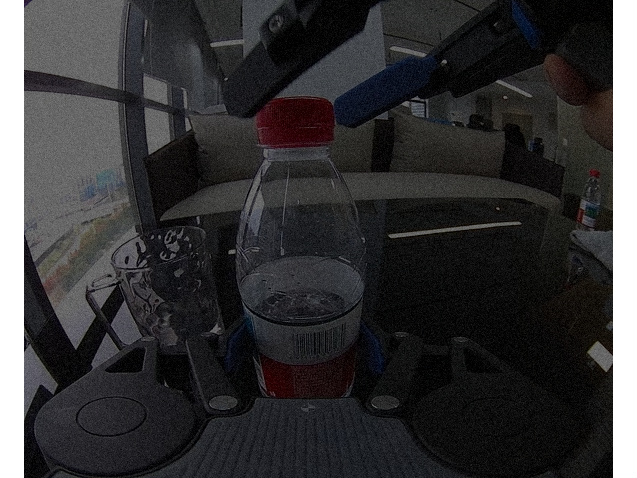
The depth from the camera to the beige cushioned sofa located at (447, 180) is 136.6 cm.
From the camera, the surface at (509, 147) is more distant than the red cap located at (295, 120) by 143.0 cm.
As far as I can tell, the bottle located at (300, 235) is 9.5 cm from the camera.
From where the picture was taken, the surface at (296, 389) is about 11.6 cm away.
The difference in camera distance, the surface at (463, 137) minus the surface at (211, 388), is 140.2 cm.
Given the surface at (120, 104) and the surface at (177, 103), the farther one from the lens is the surface at (177, 103).
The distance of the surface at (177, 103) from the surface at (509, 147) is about 374.3 cm.
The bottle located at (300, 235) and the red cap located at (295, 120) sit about 4.1 cm from each other.
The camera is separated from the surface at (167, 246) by 21.6 cm.
